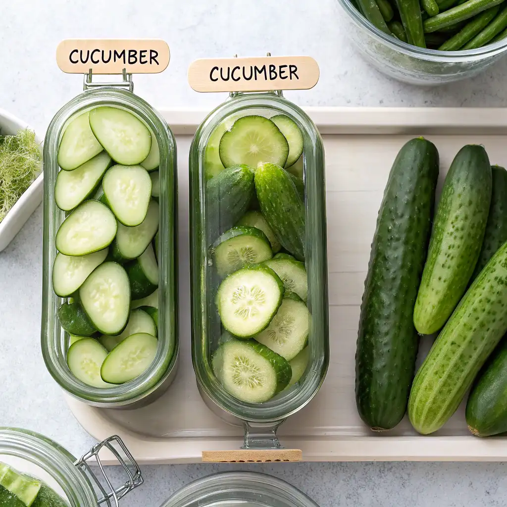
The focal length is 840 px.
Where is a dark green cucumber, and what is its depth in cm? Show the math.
Location: (394, 288)
Edges: (374, 428), (418, 138)
Size in the image = √((418 - 374)² + (428 - 138)²) = 293 px
True size ≈ 20.8 cm
Depth = focal length · true size / size in the image = 840 · 20.8 / 293 = 59.6 cm
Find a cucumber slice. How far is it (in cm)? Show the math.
Location: (250, 371)
Edges: (213, 356), (287, 384)
Size in the image = √((287 - 213)² + (384 - 356)²) = 79 px
True size ≈ 5.1 cm
Depth = focal length · true size / size in the image = 840 · 5.1 / 79 = 54.2 cm
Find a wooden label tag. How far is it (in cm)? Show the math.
Location: (254, 73)
Edges: (188, 76), (319, 71)
Size in the image = √((319 - 188)² + (76 - 71)²) = 131 px
True size ≈ 8.8 cm
Depth = focal length · true size / size in the image = 840 · 8.8 / 131 = 56.4 cm
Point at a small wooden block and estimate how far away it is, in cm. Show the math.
Location: (252, 456)
Edges: (202, 457), (301, 455)
Size in the image = √((301 - 202)² + (457 - 455)²) = 99 px
True size ≈ 6.3 cm
Depth = focal length · true size / size in the image = 840 · 6.3 / 99 = 53.5 cm
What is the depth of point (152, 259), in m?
0.562
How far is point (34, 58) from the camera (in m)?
0.658
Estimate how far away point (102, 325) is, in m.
0.537
